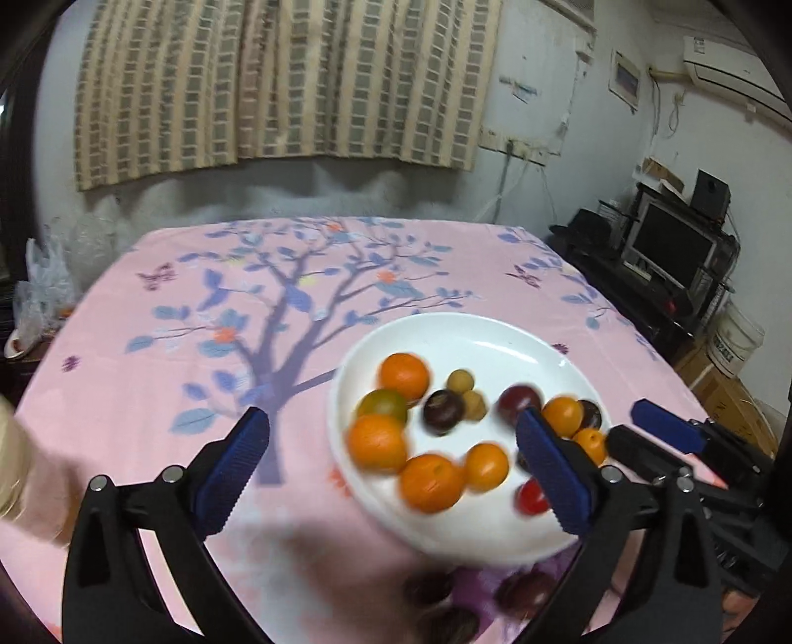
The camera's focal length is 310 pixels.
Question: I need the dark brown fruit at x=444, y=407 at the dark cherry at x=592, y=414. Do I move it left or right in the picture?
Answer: right

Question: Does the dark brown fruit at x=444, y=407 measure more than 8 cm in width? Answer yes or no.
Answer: no

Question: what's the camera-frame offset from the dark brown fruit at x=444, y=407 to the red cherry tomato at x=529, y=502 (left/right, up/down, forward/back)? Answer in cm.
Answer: right by 5.6 / down by 6.1 / back by 5.3

